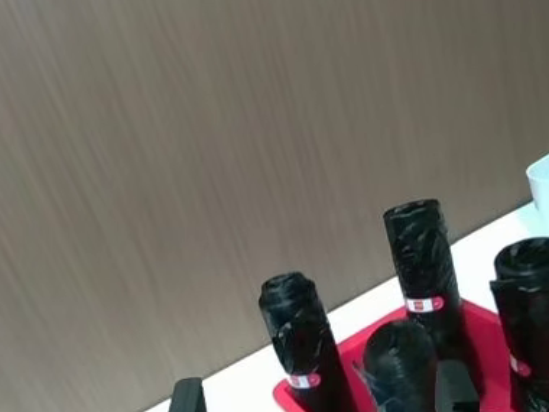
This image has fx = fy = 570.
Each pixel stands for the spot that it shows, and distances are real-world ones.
Between the spot at pixel (x=367, y=310) and the spot at pixel (x=15, y=208), the distance is 0.381 meters.
Of the spot at pixel (x=437, y=99) and the spot at pixel (x=15, y=208), the camera is closer to the spot at pixel (x=15, y=208).
The distance separating the spot at pixel (x=155, y=104) and the spot at pixel (x=437, y=99) is roughly 0.330 meters.
Along the camera's viewing axis, the spot at pixel (x=10, y=187) is 0.501 meters out.
The camera sees the spot at pixel (x=155, y=104) at a depth of 0.535 meters.
The distance from the camera to the spot at pixel (x=241, y=356) is 0.631 meters.
